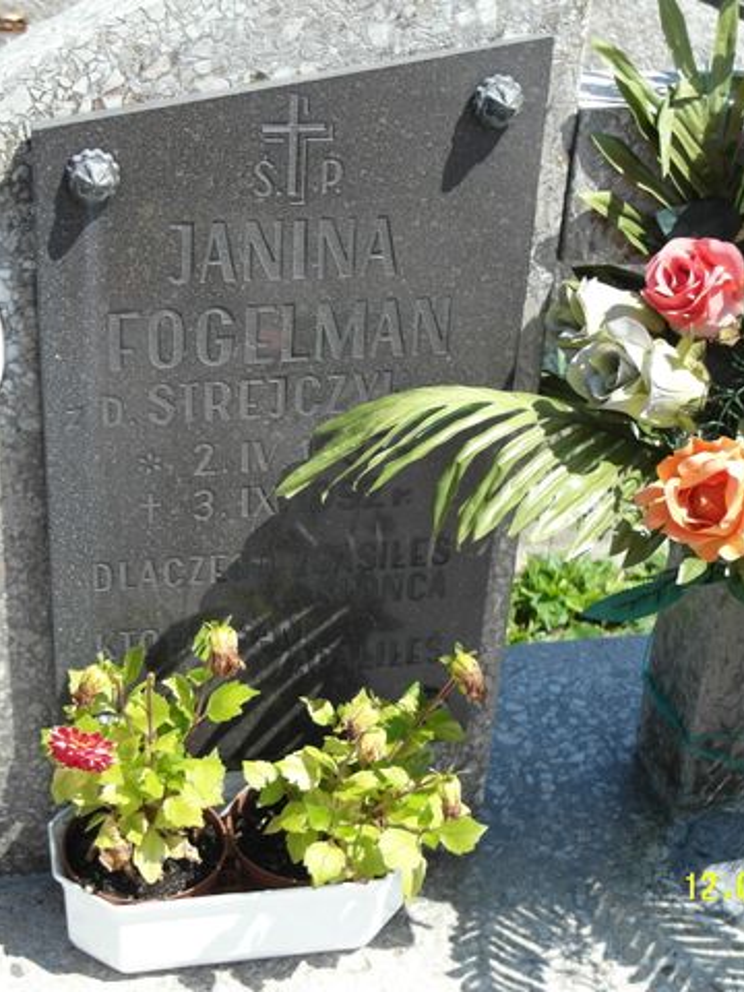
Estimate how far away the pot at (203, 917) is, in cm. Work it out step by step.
Opposite edges: (46, 835), (402, 906)
Physical size: about 29.7 cm
Size in pixels = sqrt((402 - 46)^2 + (906 - 835)^2) = 363 px
Focal length: about 1870 px
Distance = focal length * physical size / size in pixels = 1870 * 29.7 / 363 = 153.0 cm
